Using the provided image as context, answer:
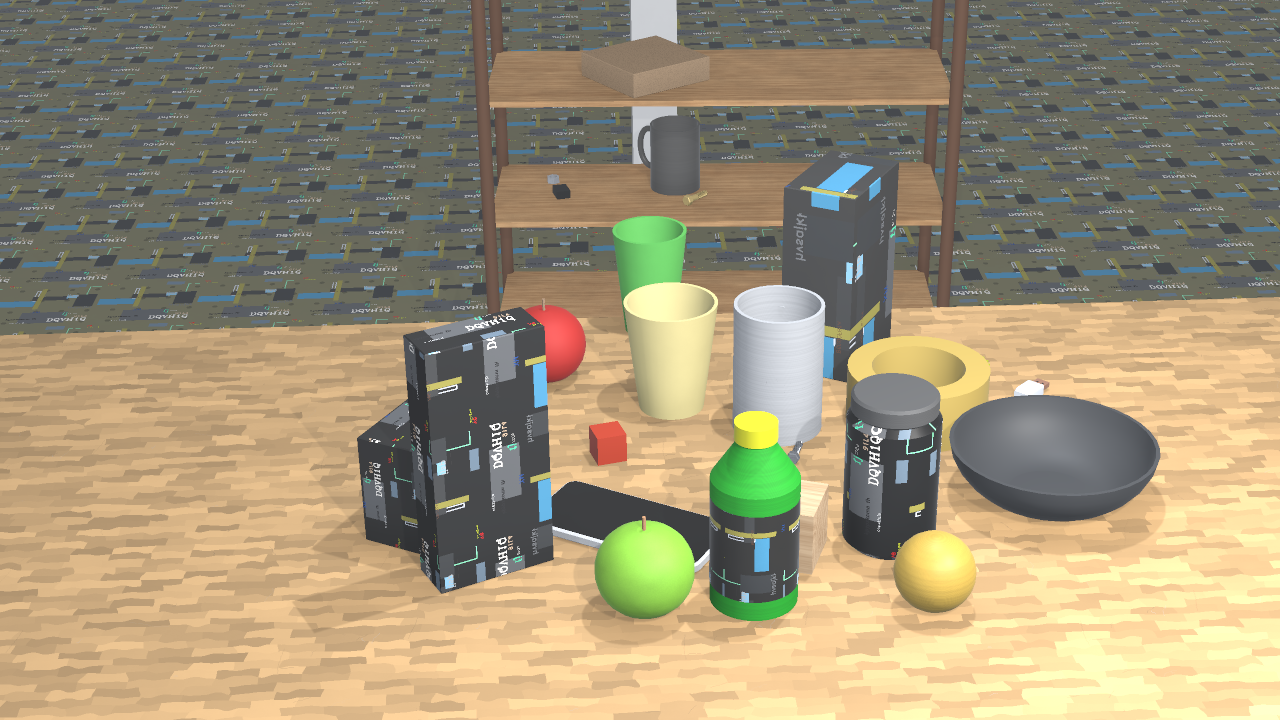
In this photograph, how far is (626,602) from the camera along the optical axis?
1.295m

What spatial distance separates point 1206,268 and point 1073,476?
2.604 meters

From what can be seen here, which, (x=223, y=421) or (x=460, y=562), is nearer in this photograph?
(x=460, y=562)

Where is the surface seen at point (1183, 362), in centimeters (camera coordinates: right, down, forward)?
(47.3, 0.2, 166.3)

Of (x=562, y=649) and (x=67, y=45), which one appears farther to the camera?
(x=67, y=45)

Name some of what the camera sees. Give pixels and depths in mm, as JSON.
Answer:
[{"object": "cup", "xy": [671, 346], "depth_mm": 1542}, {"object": "bottle", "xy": [754, 523], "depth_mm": 1284}]

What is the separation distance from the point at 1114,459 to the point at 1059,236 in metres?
2.691

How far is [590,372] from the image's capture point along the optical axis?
5.450 ft

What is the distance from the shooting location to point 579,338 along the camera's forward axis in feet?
5.322

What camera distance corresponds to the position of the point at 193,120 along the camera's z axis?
15.869 ft

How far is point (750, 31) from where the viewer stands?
5.455 meters

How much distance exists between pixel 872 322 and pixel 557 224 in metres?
1.500

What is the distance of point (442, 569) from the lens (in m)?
1.345

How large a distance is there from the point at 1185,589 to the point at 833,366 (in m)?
0.395

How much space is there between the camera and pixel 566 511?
1.437m

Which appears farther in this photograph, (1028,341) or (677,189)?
(677,189)

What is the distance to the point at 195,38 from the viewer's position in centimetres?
546.7

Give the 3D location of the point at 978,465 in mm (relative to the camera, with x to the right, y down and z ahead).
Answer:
(262, 82, 1479)
